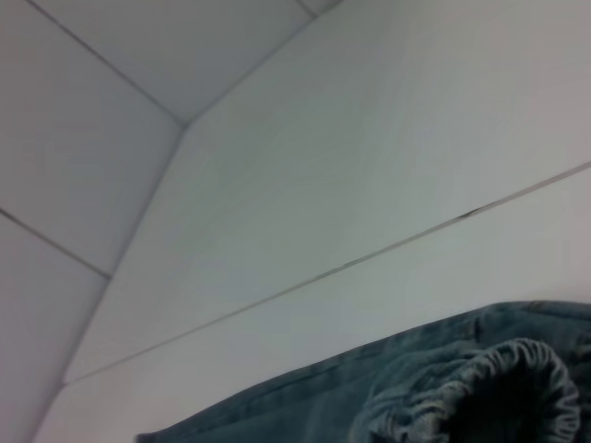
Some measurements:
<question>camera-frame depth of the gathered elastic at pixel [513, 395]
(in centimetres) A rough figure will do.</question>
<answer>roughly 28 centimetres</answer>
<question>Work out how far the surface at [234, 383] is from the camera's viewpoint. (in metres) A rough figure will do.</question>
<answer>roughly 0.52 metres</answer>
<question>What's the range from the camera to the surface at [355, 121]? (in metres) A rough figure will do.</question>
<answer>roughly 0.65 metres</answer>
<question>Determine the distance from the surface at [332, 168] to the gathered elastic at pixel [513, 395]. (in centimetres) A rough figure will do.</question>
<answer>roughly 37 centimetres</answer>
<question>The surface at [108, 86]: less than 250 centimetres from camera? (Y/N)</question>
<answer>Y</answer>
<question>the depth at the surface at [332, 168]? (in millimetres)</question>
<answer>roughly 621 millimetres</answer>
